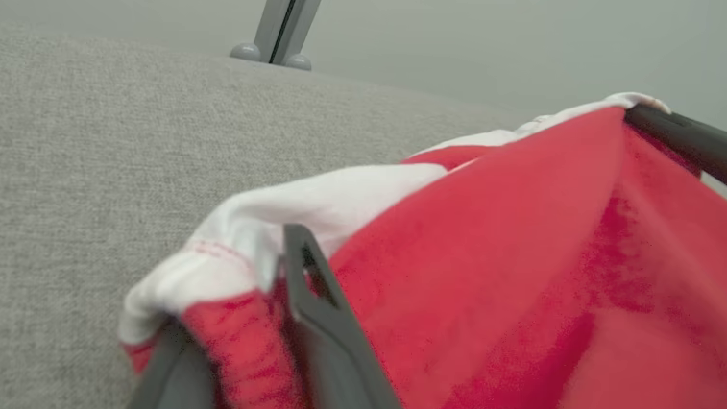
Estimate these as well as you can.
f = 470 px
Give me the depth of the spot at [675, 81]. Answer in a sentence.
Seen from the camera, the spot at [675, 81] lies at a depth of 94.4 centimeters.

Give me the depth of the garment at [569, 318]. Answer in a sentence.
Seen from the camera, the garment at [569, 318] lies at a depth of 14.6 centimeters.

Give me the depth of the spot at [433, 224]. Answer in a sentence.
Seen from the camera, the spot at [433, 224] lies at a depth of 13.6 centimeters.

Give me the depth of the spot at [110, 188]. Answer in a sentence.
Seen from the camera, the spot at [110, 188] lies at a depth of 13.5 centimeters.

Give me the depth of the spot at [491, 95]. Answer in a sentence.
Seen from the camera, the spot at [491, 95] lies at a depth of 80.0 centimeters.

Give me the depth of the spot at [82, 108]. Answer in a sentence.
Seen from the camera, the spot at [82, 108] lies at a depth of 16.1 centimeters.

